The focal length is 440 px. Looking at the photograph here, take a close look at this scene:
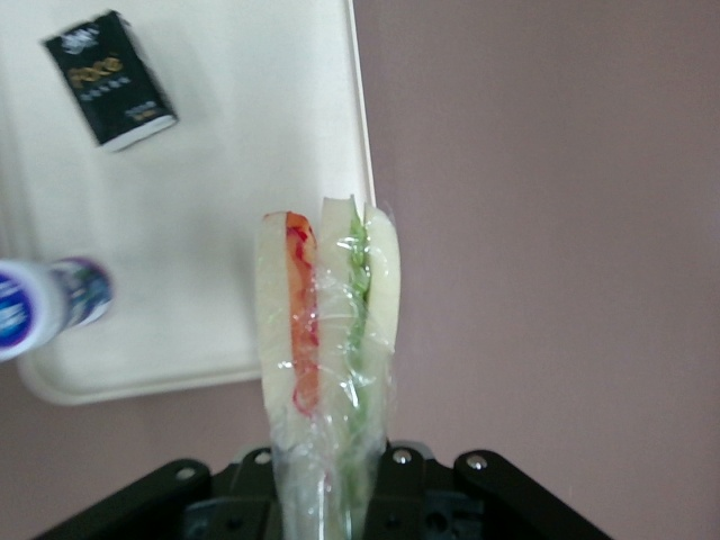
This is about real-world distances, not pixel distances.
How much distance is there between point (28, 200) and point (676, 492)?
588mm

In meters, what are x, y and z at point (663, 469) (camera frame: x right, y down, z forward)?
(0.269, 0.180, 0.387)

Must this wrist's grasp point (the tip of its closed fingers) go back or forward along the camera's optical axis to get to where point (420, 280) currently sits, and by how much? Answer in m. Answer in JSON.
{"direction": "forward", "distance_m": 0.192}

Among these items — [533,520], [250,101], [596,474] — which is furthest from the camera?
[596,474]

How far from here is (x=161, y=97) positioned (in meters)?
0.29

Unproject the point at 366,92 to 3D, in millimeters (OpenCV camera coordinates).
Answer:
(1, -135, 328)

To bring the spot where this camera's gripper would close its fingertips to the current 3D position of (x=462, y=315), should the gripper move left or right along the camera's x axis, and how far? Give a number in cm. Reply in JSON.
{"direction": "right", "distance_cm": 8.9}

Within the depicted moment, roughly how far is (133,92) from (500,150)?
0.880ft

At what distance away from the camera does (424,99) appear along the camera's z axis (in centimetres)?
33.4

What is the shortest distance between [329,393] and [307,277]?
38 mm

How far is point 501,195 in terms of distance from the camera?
34.7cm

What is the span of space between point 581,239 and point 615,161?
2.76 inches

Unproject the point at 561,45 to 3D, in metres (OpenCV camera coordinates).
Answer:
(0.157, -0.179, 0.342)

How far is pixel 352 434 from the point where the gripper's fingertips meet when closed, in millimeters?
42

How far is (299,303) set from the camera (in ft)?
0.44

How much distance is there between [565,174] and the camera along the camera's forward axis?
13.85 inches

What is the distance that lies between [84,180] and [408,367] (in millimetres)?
282

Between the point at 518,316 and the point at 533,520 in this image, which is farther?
the point at 518,316

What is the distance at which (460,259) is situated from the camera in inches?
13.72

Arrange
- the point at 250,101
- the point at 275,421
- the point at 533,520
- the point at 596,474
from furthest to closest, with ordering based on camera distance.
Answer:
the point at 596,474, the point at 250,101, the point at 275,421, the point at 533,520

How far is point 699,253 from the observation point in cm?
37.1

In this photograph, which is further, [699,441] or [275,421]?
[699,441]

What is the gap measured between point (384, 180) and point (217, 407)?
0.22 metres

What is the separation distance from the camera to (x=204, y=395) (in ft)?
1.10

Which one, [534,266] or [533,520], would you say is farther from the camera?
[534,266]

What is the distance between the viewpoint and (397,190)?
33.8 centimetres

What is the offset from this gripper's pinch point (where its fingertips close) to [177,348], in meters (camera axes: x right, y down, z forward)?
(-0.133, 0.006, 0.174)
